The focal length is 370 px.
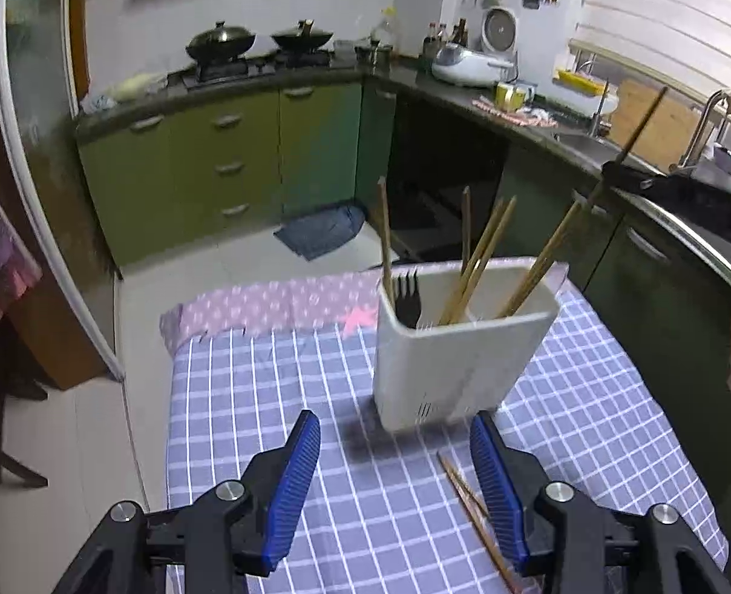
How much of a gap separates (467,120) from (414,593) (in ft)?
4.052

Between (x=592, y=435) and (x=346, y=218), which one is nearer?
(x=592, y=435)

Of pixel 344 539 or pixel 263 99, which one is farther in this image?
pixel 263 99

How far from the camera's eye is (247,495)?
74mm

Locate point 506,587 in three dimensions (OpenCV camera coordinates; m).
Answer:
(0.123, 0.258, 0.239)

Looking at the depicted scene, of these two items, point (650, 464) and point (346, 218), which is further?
point (346, 218)

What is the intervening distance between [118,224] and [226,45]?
91.6cm

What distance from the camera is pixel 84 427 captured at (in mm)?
1012

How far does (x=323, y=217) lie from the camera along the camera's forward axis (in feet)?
6.523

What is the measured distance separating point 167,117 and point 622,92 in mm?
1765

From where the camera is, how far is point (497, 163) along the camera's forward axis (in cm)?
106.2

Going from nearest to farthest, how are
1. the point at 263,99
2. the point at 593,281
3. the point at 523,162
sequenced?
the point at 593,281, the point at 523,162, the point at 263,99

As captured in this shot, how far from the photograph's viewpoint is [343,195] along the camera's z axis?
1991mm

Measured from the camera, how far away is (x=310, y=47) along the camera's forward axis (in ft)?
4.925

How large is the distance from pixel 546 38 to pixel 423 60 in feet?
2.061

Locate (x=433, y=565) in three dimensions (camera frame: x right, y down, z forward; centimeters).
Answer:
(5.6, 23.4, 26.0)

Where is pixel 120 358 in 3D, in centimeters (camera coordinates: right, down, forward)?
(-97.0, 21.7, 121.9)

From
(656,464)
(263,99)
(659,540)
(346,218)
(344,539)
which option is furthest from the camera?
(346,218)

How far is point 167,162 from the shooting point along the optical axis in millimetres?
1348

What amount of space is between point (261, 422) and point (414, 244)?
4.556 ft

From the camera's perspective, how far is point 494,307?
32.9cm

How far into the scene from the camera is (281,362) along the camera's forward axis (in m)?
0.418

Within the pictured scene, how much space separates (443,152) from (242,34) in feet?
3.507
